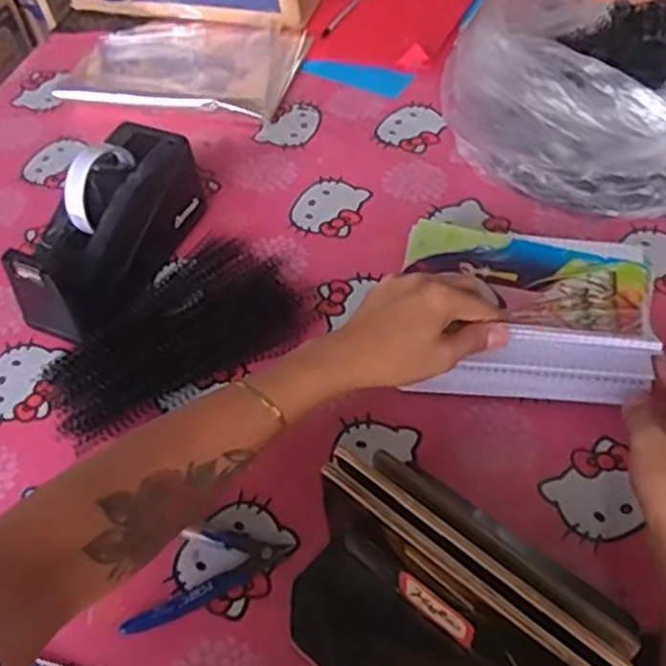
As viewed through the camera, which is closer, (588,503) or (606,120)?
(588,503)

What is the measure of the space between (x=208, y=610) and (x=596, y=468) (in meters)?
0.305

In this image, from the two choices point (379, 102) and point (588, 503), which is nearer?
point (588, 503)

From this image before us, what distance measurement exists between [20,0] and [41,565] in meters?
2.281

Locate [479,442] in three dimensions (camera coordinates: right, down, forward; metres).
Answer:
(0.116, 0.087, 0.571)

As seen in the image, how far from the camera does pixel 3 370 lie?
0.657 m

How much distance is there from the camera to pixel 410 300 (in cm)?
51.1

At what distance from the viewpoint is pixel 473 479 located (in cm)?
55.6

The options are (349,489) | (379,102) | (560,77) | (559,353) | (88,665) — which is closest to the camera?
(349,489)

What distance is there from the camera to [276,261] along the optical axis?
2.314 ft

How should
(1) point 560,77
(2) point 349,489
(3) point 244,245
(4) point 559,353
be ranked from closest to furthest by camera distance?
(2) point 349,489
(4) point 559,353
(1) point 560,77
(3) point 244,245

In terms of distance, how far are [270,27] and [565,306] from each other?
57.5 centimetres

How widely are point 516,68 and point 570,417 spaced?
0.315 meters

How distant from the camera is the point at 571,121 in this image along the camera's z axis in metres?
0.639

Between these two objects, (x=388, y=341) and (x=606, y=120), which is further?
(x=606, y=120)

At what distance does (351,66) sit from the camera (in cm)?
90.7

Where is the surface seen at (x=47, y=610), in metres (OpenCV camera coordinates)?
(-0.149, 0.145, 0.382)

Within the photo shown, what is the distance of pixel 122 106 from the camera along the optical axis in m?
0.878

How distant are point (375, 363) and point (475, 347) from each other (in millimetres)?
81

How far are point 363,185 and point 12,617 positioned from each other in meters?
0.540

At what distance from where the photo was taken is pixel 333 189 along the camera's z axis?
773 mm

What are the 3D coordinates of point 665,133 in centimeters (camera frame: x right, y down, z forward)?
(27.9, -16.6, 60.8)

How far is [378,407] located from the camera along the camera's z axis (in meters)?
0.599
